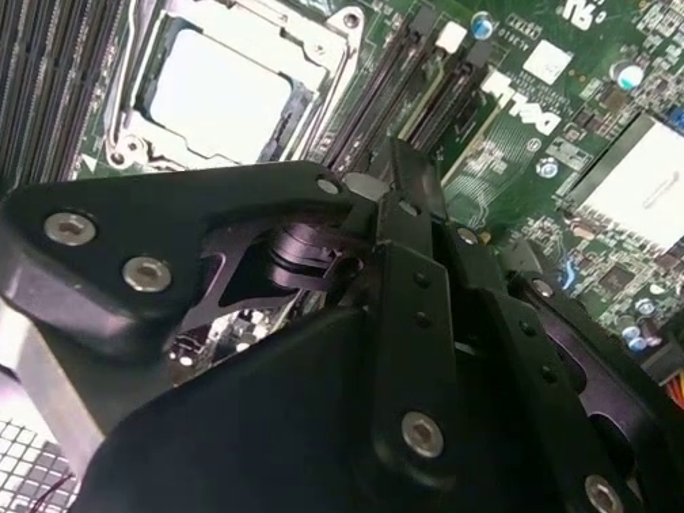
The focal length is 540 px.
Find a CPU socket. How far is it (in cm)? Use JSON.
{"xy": [228, 78], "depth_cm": 18.9}
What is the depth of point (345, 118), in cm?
20.1
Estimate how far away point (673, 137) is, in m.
0.192
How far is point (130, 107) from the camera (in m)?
0.198
